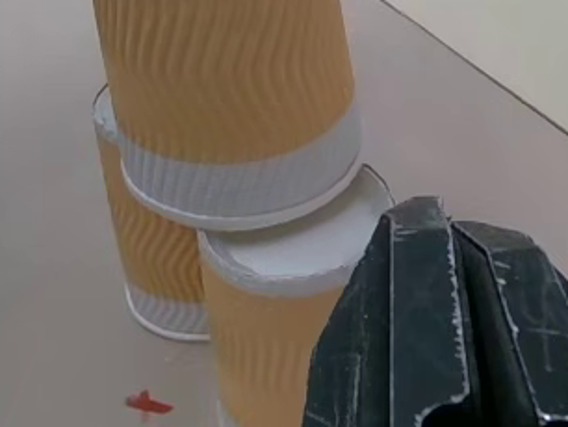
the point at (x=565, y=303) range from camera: 2.7 inches
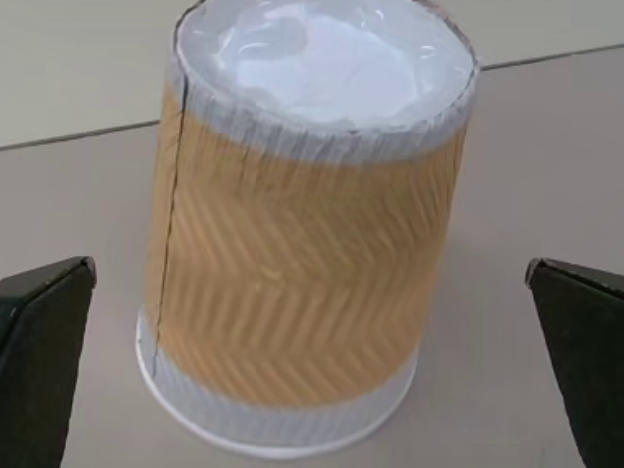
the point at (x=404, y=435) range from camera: 6.3 inches
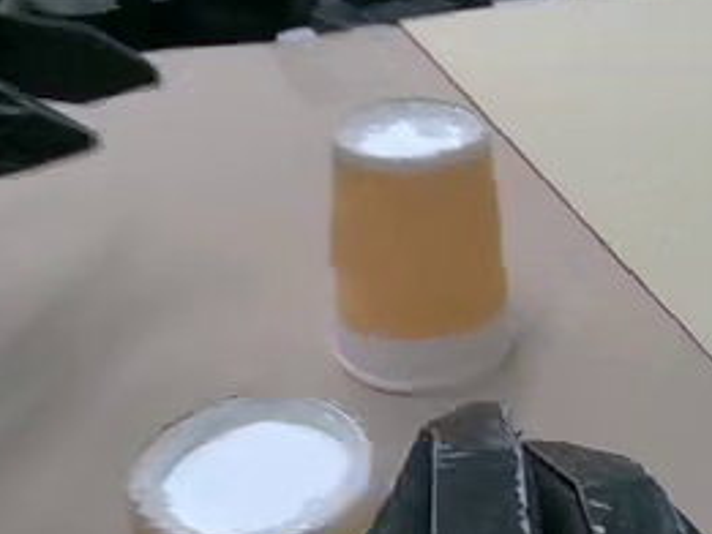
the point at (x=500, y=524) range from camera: 2.8 inches
